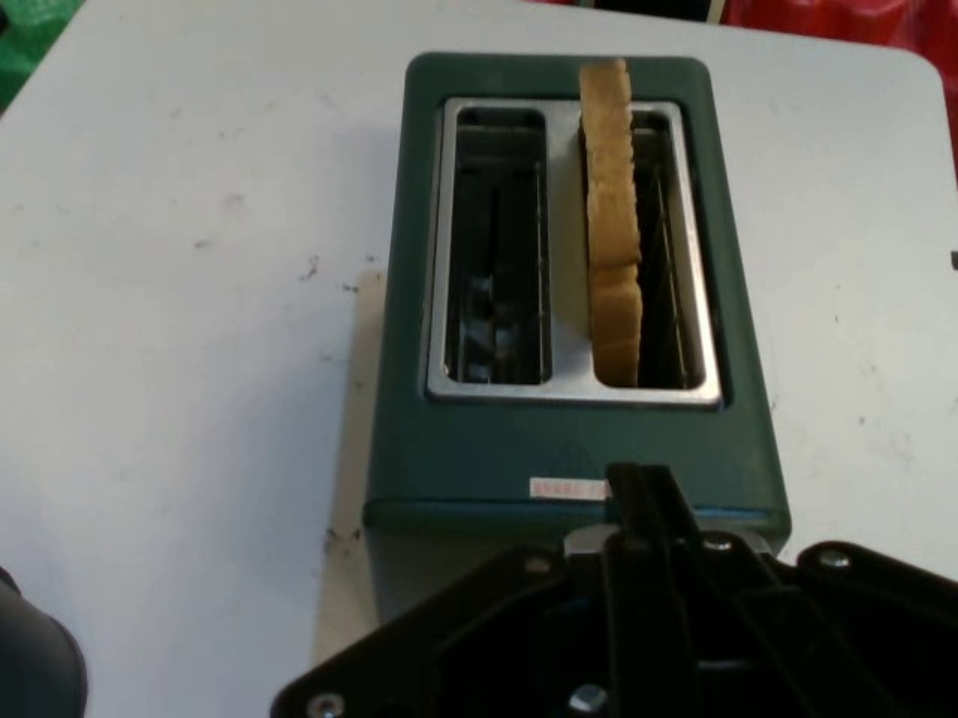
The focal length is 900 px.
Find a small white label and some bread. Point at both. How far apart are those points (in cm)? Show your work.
Small white label: at (566, 486), depth ≈ 26.7 cm
Bread: at (611, 240), depth ≈ 27.1 cm
Offset in the image plane ≈ 7.5 cm
Depth offset = 27.1 − 26.7 = 0.4 cm
Total distance = √(offset in the image plane² + depth offset²) = √(7.5² + 0.4²) = 7.5 cm
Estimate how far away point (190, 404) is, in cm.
46.3
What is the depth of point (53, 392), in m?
0.466
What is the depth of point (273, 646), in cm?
39.4
